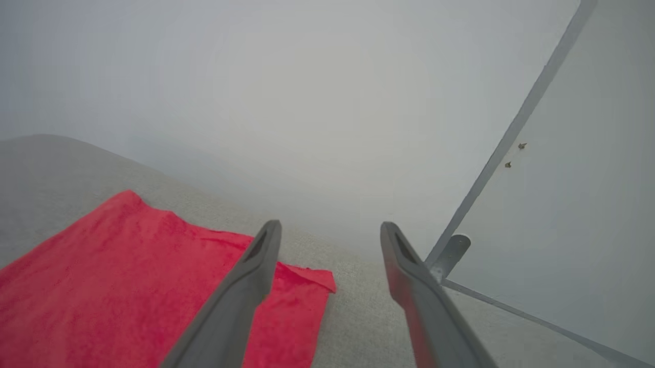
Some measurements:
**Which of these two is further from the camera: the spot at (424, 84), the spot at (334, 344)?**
spot at (424, 84)

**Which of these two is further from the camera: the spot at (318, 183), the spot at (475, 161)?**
spot at (318, 183)

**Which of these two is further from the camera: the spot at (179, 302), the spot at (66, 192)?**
spot at (66, 192)

